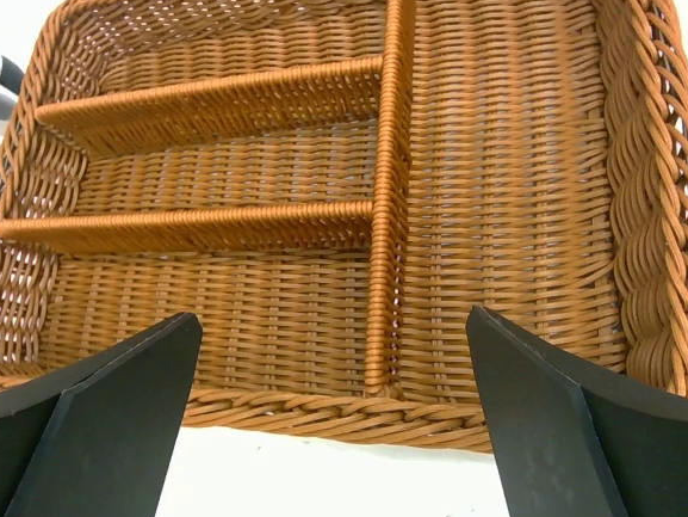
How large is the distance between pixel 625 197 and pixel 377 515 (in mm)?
198

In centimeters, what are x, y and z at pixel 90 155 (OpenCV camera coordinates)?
(-19.5, -7.9, 35.9)

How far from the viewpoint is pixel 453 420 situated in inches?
7.21

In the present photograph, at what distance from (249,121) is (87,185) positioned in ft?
0.488

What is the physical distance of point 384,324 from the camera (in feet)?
0.673

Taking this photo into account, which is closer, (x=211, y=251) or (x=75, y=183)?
(x=211, y=251)

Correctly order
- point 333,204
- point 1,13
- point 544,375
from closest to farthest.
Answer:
point 544,375
point 333,204
point 1,13

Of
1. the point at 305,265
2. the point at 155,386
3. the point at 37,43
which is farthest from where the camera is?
the point at 37,43

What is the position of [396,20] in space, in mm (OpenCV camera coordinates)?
(28, -126, 247)

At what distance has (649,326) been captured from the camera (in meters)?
0.196

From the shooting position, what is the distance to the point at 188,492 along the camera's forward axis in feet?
0.883

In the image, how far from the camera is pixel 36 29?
460 millimetres

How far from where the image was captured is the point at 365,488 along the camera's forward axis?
0.241 meters

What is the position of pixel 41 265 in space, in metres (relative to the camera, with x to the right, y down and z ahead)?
(-0.211, 0.005, 0.325)

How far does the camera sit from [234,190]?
31.3cm

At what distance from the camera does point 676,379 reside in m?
0.168

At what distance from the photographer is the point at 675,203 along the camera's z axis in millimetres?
182

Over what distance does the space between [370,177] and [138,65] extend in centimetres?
22.7

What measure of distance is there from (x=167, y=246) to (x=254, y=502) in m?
0.159

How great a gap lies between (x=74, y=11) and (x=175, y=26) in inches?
2.85

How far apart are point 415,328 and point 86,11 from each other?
332mm

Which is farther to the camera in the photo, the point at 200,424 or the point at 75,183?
the point at 75,183

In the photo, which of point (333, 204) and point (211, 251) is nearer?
point (333, 204)
